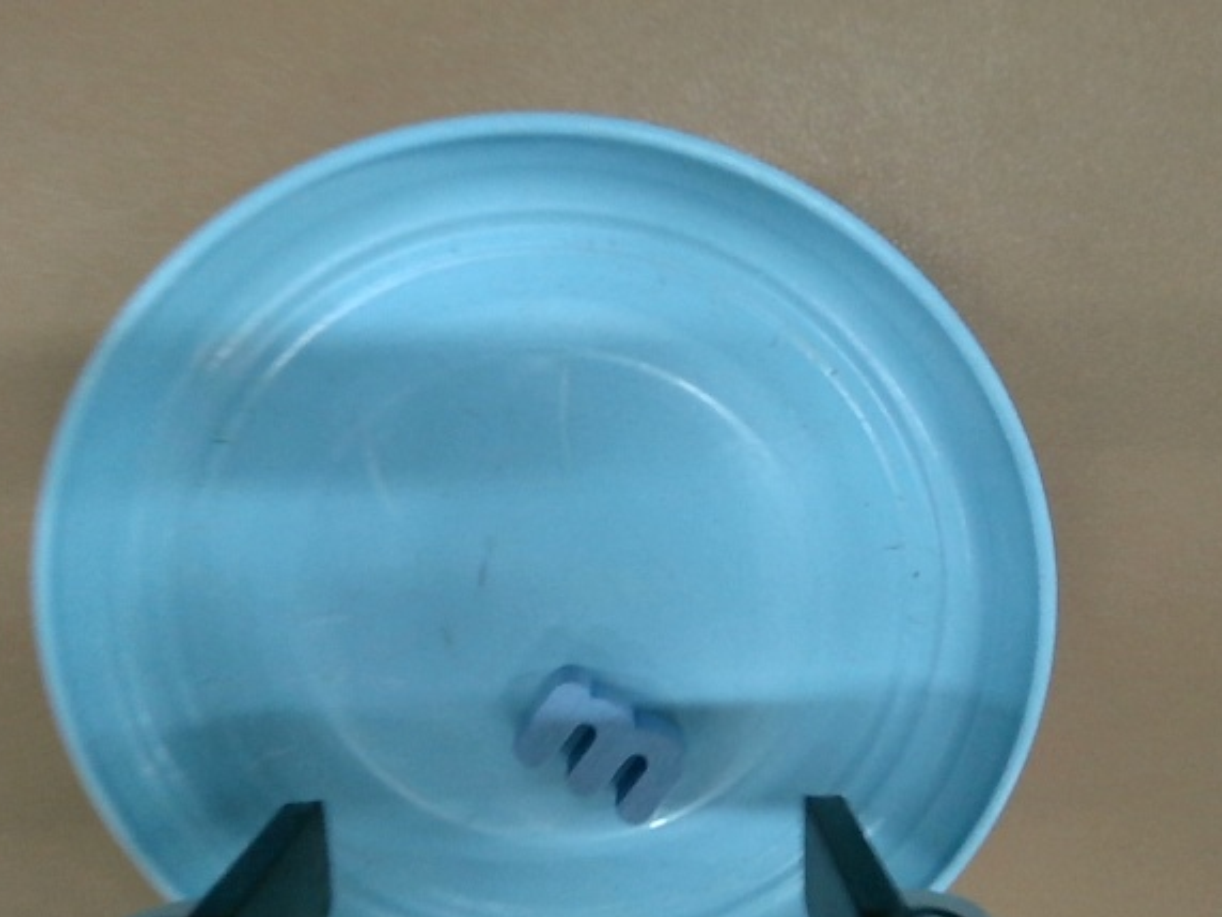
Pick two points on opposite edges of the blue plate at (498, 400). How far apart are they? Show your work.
Actual span ≈ 19.1 cm
Opposite edges: (35, 570), (1052, 570)
Span in pixels = 1052 − 35 = 1017 px
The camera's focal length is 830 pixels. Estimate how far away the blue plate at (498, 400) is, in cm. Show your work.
Distance = focal length × actual span / span in pixels = 830 × 19.1 / 1017 = 15.6 cm
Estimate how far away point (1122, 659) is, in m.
0.186
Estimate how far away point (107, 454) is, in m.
0.154
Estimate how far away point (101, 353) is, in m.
0.144
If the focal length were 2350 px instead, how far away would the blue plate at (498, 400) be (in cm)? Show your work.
Distance = focal length × actual span / span in pixels = 2350 × 19.1 / 1017 = 44.1 cm
